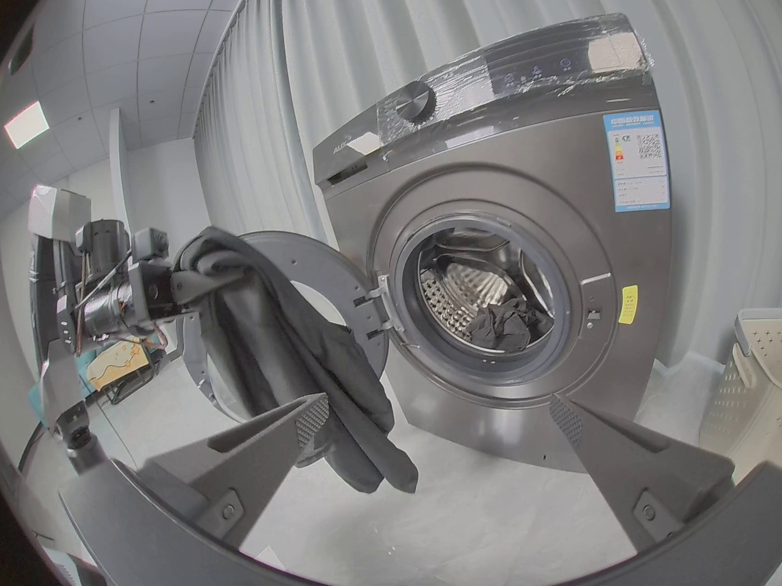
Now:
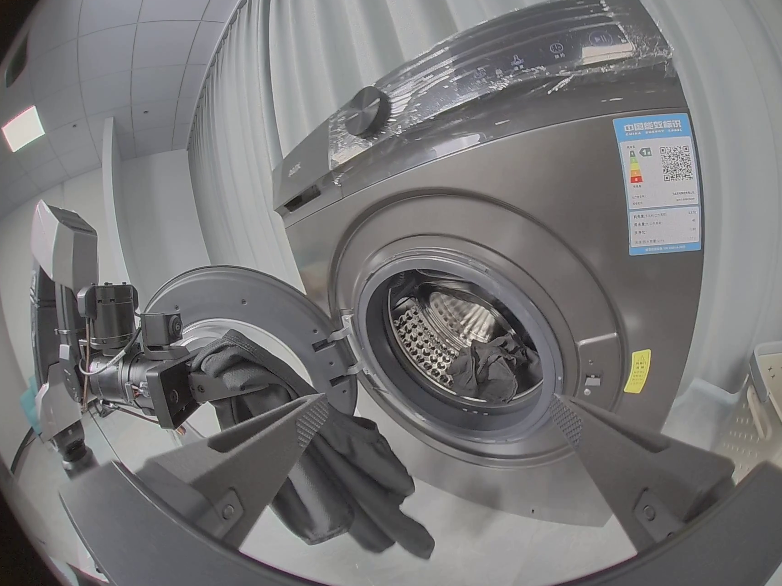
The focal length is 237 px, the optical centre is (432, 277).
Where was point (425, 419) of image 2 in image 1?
[449, 367]
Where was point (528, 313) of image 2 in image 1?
[542, 258]
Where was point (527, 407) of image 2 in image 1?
[539, 349]
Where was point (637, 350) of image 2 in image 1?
[626, 285]
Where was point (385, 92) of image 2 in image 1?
[431, 86]
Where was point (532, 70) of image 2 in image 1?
[548, 79]
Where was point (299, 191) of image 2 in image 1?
[344, 166]
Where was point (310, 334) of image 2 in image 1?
[352, 291]
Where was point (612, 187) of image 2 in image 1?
[602, 162]
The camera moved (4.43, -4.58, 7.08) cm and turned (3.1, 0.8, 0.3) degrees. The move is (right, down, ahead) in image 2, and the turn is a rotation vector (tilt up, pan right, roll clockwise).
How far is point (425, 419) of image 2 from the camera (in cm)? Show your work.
In image 1: (449, 367)
Lens distortion: too large to triangulate
Depth ≈ 39.1 cm
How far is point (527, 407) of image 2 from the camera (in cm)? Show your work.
In image 1: (539, 349)
Lens distortion: too large to triangulate
Depth ≈ 32.6 cm
